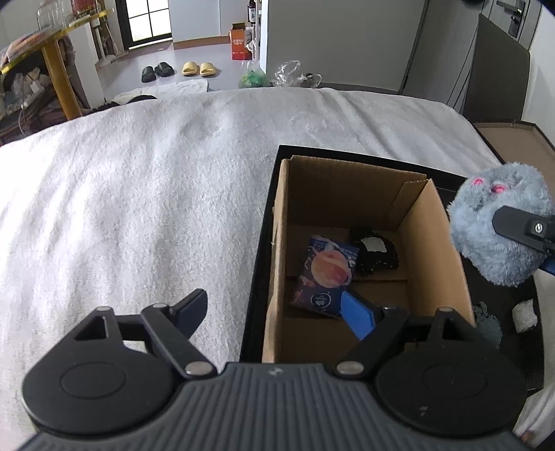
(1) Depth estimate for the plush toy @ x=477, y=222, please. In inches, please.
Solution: about 4.8 in
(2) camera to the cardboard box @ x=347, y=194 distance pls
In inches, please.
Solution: about 9.2 in
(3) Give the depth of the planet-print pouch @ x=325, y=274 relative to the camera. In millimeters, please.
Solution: about 217 mm
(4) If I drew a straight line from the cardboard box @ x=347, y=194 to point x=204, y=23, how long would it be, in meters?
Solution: about 2.402 m
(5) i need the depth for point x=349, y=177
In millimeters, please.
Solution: about 218 mm
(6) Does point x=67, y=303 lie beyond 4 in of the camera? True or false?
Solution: true
